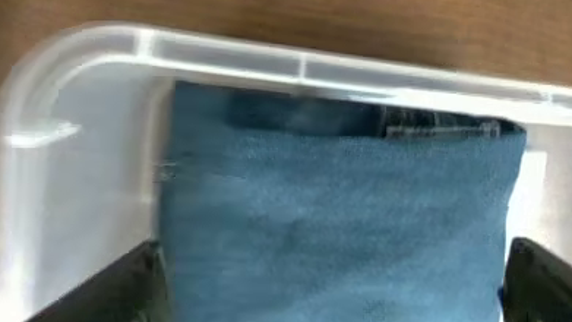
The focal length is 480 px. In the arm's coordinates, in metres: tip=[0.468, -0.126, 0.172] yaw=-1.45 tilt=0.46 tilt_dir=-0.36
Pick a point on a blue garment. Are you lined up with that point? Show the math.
Blue garment: pixel (334, 198)
Where the gripper would land: (286, 167)
Offset right in the picture ≈ 0.020 m
Offset up in the picture ≈ -0.013 m
Picture right, in the arm's axes = (cos(yaw), sin(yaw)) = (cos(-1.45), sin(-1.45)) = (0.121, -0.993)
Picture up, in the arm's axes = (-sin(yaw), cos(yaw)) = (0.993, 0.121)
Move = offset right × picture right + offset up × picture up = 0.020 × (0.121, -0.993) + (-0.013) × (0.993, 0.121) = (-0.010, -0.021) m
Goal = tip + move = (0.468, -0.126) + (-0.010, -0.021) = (0.458, -0.147) m
Distance to move = √((-0.010)² + (-0.021)²) = 0.023 m
Lined up (within 0.02 m)? 0.023 ≥ 0.02, so no
